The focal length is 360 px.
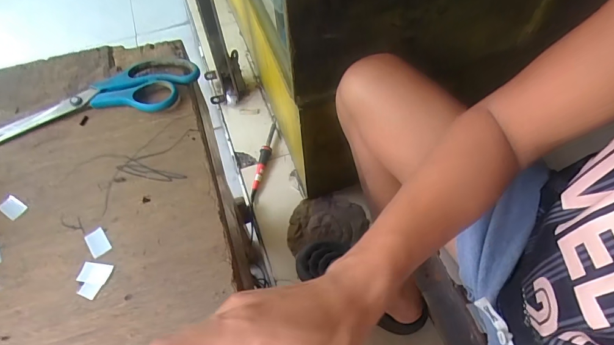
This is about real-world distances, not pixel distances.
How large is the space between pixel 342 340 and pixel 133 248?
0.645ft

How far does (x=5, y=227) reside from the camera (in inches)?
12.81

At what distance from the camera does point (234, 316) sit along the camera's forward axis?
0.664 ft

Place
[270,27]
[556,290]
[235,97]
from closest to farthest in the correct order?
[556,290] < [270,27] < [235,97]

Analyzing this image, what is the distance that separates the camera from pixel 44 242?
31.6 cm

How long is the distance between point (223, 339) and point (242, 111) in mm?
925

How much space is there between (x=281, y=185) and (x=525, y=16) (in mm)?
605

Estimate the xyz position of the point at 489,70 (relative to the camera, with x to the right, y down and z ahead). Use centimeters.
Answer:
(33.9, -19.0, 67.0)

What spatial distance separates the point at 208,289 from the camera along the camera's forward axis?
0.946ft

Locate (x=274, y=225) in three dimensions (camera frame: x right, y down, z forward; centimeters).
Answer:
(-7.6, 12.6, 85.2)

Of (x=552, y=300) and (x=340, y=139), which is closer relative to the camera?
(x=552, y=300)

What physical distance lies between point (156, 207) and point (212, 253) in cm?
7.2

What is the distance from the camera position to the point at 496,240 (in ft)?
1.356

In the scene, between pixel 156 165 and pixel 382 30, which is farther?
pixel 382 30

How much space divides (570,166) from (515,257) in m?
0.135

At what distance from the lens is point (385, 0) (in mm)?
472

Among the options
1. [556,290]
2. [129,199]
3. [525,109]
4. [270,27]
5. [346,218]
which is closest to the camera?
[556,290]

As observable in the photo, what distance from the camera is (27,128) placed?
0.385m

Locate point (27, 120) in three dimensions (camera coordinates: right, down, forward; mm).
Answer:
(-294, -55, 390)

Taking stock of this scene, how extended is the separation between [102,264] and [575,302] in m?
0.366

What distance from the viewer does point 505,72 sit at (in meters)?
0.681

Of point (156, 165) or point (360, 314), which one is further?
point (156, 165)

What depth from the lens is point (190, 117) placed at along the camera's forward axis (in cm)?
38.8
